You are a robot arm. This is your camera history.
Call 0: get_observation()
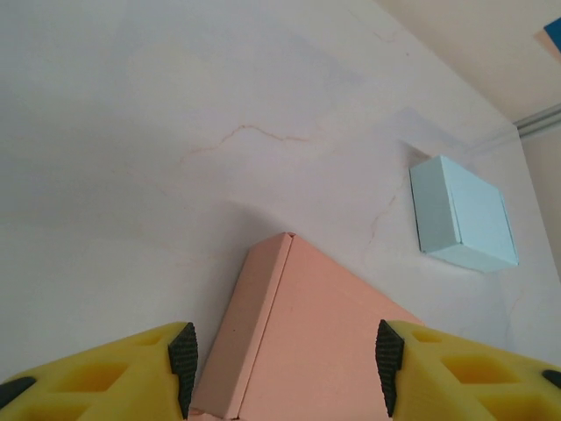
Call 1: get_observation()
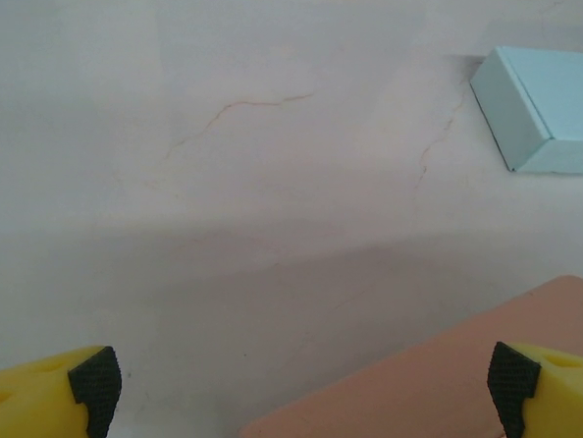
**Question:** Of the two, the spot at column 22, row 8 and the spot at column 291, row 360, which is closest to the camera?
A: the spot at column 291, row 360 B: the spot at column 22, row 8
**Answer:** A: the spot at column 291, row 360

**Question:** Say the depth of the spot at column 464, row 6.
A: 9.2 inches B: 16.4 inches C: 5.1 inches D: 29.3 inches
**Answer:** B: 16.4 inches

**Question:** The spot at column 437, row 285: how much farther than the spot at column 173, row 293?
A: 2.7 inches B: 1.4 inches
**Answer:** B: 1.4 inches

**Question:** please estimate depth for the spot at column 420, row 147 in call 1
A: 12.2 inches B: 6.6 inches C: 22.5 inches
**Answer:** A: 12.2 inches

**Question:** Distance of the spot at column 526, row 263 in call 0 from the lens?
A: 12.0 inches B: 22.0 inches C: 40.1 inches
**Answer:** B: 22.0 inches

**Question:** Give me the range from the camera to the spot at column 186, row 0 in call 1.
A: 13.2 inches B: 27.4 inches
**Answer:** A: 13.2 inches

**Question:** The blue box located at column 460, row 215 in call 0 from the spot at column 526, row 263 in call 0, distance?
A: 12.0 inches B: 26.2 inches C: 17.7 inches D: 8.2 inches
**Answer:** A: 12.0 inches

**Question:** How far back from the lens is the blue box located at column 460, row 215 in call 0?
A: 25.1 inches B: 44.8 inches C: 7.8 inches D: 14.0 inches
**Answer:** D: 14.0 inches

